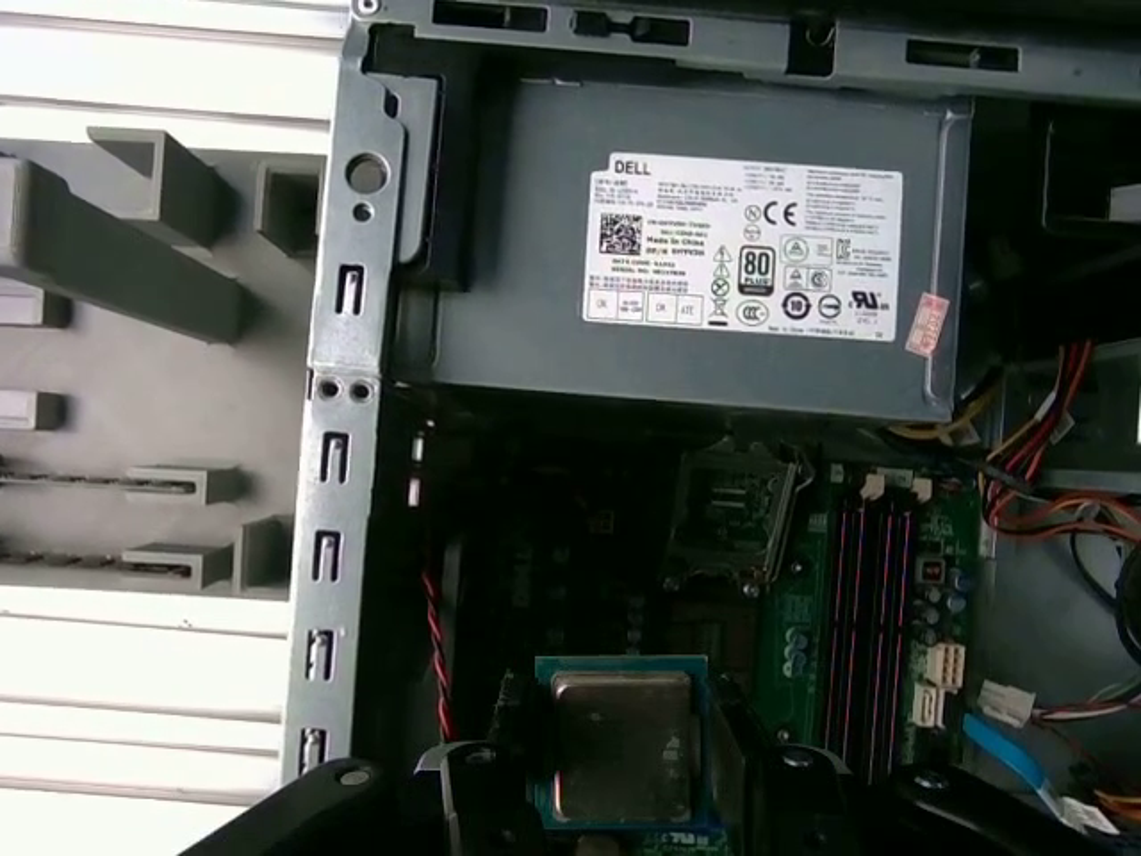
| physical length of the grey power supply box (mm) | 121 |
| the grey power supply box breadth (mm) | 79 |
